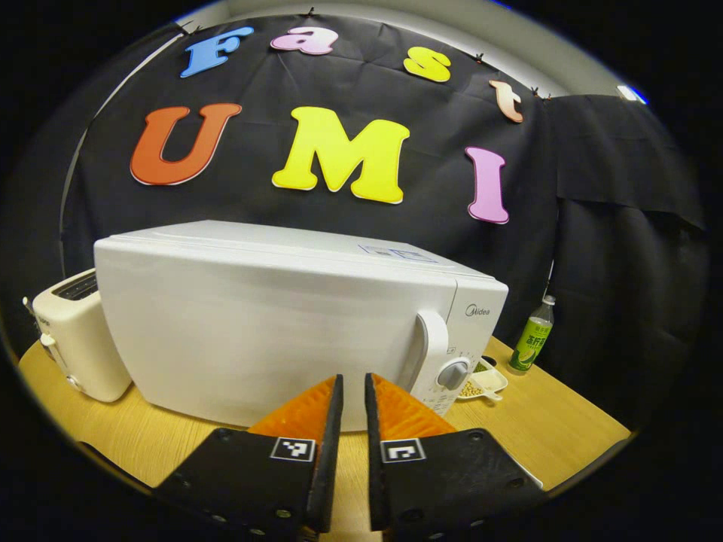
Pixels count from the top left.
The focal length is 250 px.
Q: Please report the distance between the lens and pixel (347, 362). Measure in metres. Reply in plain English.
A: The camera is 0.183 m from pixel (347, 362).
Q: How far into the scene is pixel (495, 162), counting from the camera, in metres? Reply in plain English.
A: The camera is 0.628 m from pixel (495, 162).
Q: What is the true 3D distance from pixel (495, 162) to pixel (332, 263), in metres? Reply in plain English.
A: About 0.765 m apart.
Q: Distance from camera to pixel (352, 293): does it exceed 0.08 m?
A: yes
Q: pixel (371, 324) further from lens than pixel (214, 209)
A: no
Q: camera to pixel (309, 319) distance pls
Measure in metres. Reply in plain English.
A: It's 0.165 m away.
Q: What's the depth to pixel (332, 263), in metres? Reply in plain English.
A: 0.171 m or so.
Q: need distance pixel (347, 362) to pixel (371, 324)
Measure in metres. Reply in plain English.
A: The distance is about 0.043 m.
